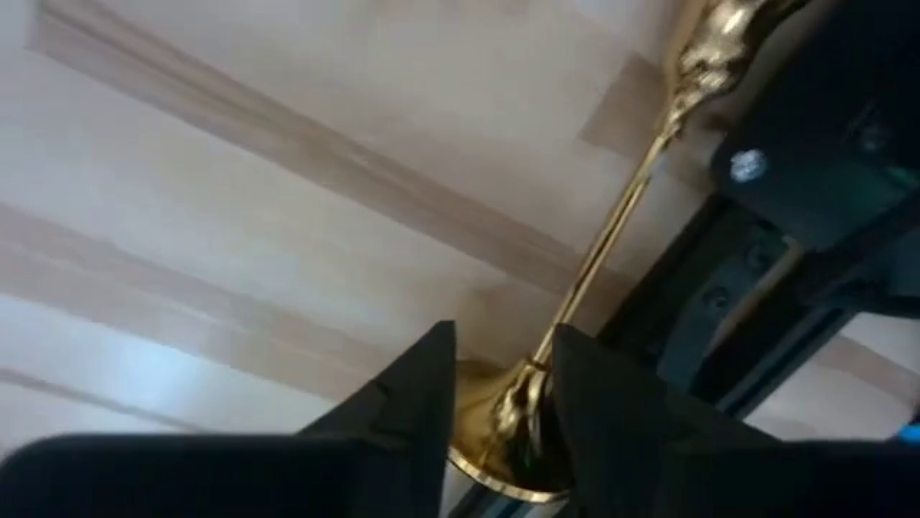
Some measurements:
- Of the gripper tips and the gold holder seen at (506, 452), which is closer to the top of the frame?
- The gripper tips.
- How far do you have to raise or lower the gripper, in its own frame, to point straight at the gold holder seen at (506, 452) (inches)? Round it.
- 3 inches down.
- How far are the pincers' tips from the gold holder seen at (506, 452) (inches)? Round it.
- Around 3 inches.
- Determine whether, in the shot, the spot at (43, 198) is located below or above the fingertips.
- Above.
